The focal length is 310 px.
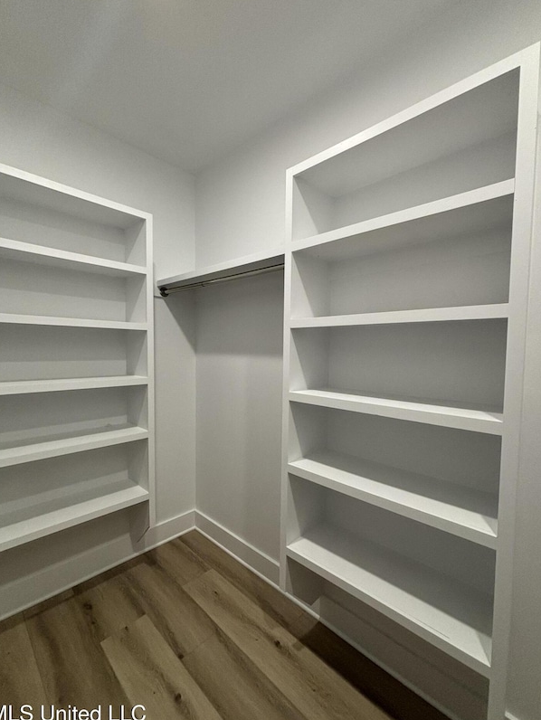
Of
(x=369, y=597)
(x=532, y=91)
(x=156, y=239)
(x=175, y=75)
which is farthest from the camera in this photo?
(x=156, y=239)

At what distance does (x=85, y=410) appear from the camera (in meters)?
1.79

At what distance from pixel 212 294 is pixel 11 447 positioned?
4.52 feet

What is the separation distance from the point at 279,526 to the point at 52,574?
127 cm

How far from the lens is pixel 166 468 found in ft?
7.15

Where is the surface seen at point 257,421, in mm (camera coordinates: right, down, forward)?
(-78, 373, 1866)

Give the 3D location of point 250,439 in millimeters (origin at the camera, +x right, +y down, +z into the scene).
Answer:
(-125, 495, 1914)

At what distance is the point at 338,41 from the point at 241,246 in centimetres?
100

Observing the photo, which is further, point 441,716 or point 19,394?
point 19,394

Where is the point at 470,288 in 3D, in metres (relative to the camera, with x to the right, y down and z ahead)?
(0.70, -0.25, 1.06)

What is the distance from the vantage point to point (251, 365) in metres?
1.89

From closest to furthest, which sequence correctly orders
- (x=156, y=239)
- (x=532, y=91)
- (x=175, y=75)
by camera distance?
(x=532, y=91) < (x=175, y=75) < (x=156, y=239)

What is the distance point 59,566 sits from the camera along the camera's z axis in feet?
5.66

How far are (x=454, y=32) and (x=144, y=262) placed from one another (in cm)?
165

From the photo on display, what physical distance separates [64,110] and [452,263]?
209 cm

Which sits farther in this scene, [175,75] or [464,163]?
[175,75]

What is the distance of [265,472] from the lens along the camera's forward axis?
183cm

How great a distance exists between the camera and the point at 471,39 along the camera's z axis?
105 cm

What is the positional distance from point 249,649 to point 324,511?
686 millimetres

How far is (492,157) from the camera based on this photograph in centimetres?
101

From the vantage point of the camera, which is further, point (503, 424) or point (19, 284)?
point (19, 284)

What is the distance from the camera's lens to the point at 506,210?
2.84ft

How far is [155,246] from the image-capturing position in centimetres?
207
